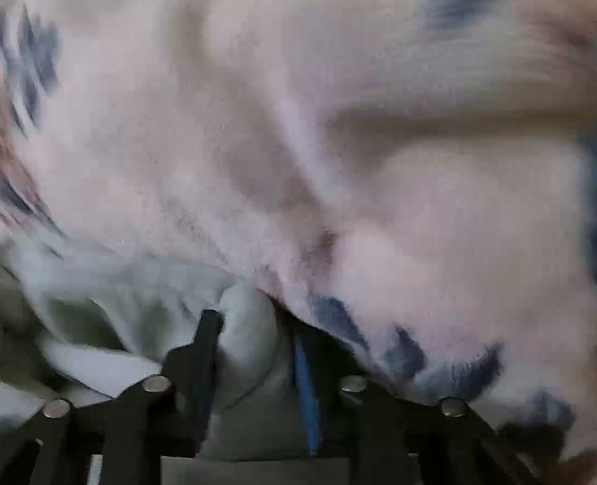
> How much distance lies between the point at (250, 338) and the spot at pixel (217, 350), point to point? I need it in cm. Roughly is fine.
It's about 1 cm.
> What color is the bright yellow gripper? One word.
Black
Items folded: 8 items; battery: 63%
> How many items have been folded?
8 items
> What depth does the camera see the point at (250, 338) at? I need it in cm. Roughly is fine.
Approximately 9 cm.
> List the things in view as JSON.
["pale patterned fabric", "grey-green cloth", "gripper"]
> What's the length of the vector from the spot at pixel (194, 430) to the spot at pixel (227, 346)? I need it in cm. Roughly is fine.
That's roughly 3 cm.
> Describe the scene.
A close, slightly blurry view shows soft, rumpled fabrics filling the frame. A pale pinkish-cream fabric with dark blue leaf-like marks covers most of it, and a plain grey-green cloth is bunched at the lower left. Black gripper parts with round metal fasteners reach in from the bottom edge.
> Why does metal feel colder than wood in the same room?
Metal conducts heat away from your skin faster than wood does.
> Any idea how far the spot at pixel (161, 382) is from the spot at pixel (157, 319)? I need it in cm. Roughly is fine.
Looks like 5 cm.
